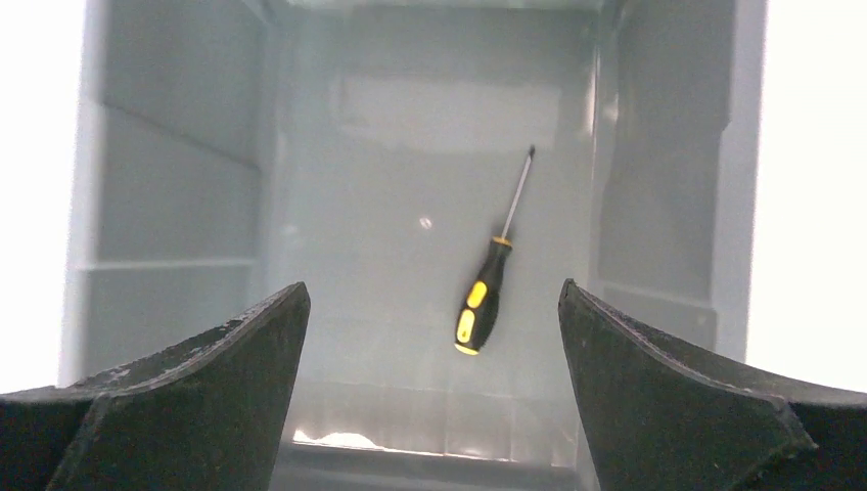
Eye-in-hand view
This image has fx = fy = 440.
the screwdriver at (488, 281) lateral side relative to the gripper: right
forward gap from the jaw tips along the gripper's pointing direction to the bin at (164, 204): 84 mm
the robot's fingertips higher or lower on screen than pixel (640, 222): lower
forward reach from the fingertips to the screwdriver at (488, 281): 100 mm
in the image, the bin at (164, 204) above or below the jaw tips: above
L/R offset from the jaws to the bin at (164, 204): left by 145 mm
